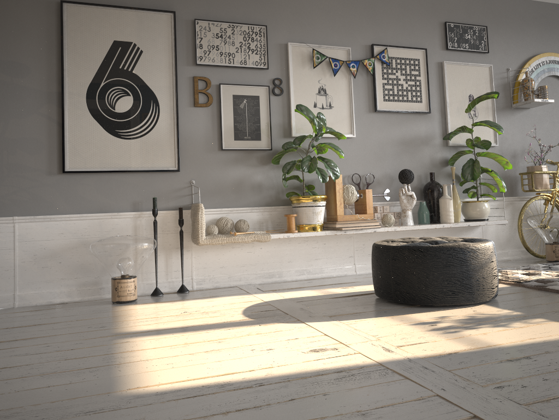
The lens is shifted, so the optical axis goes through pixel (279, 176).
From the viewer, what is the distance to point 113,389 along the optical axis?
1597 millimetres

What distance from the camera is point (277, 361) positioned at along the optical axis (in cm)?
182

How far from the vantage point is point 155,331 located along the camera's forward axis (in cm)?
238

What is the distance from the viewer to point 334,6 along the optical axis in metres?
4.22

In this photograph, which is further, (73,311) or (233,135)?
(233,135)

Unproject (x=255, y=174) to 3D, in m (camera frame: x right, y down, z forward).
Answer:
(-0.19, -0.02, 3.86)

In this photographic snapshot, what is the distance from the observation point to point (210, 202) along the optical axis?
3725mm

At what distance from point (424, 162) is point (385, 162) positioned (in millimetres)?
419

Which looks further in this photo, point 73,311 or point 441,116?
point 441,116

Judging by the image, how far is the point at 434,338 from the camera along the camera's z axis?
2036 mm

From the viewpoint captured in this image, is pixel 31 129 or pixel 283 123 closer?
pixel 31 129

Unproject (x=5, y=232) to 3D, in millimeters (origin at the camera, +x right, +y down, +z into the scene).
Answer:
(-1838, 374, 3243)

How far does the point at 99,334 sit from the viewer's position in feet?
7.73

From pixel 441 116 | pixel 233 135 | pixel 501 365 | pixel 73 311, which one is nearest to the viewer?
pixel 501 365

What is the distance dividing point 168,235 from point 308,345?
1868 mm

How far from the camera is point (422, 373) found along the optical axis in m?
1.62

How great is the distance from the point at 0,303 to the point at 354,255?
8.68 ft

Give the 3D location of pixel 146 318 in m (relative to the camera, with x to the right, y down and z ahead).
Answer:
(-0.74, 0.78, 2.69)

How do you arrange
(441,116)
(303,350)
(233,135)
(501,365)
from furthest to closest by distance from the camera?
(441,116) > (233,135) > (303,350) > (501,365)

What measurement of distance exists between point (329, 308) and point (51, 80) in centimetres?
246

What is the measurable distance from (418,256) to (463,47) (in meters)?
2.79

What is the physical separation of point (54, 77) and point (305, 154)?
1.97 meters

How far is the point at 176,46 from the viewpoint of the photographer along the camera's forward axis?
3.69 metres
